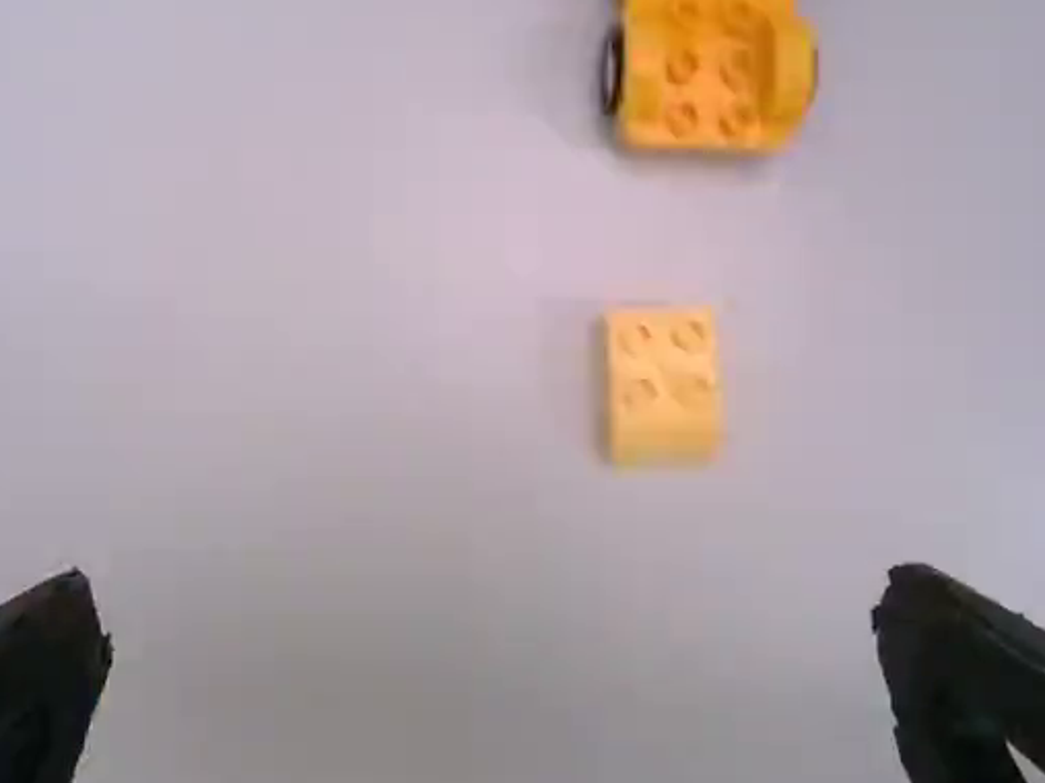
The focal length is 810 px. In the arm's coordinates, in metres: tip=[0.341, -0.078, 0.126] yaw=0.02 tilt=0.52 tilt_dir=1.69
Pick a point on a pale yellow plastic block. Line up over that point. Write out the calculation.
Pale yellow plastic block: pixel (662, 363)
Going straight down, the gripper lands at: (522, 463)
Gap right in the image ≈ 0.043 m
Gap up in the image ≈ 0.031 m
Image right, in the arm's axes = (cos(yaw), sin(yaw)) = (cos(0.02), sin(0.02)) = (1.000, 0.020)
Image up, in the arm's axes = (-sin(yaw), cos(yaw)) = (-0.020, 1.000)
Move = gap right × image right + gap up × image up = 0.043 × (1.000, 0.020) + 0.031 × (-0.020, 1.000) = (0.042, 0.032) m
New position = tip + move = (0.341, -0.078) + (0.042, 0.032) = (0.383, -0.046) m
Distance to move = √(0.042² + 0.032²) = 0.053 m
Lined up to begin with (within 0.02 m)? 0.053 ≥ 0.02, so no
